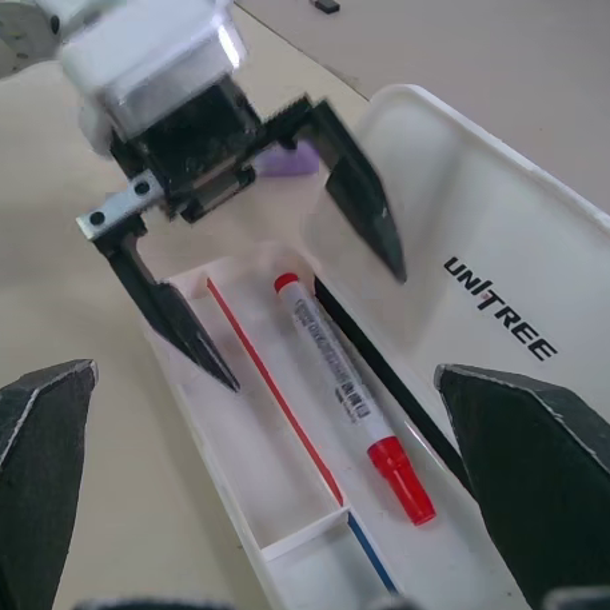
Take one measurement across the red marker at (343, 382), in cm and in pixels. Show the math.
Real span ~ 12.7 cm
Opposite edges: (280, 276), (427, 521)
Apparent span = sqrt((427 - 280)**2 + (521 - 276)**2) = 286 px
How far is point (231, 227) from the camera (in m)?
0.301
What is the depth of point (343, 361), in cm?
22.9
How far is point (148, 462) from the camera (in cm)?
21.8
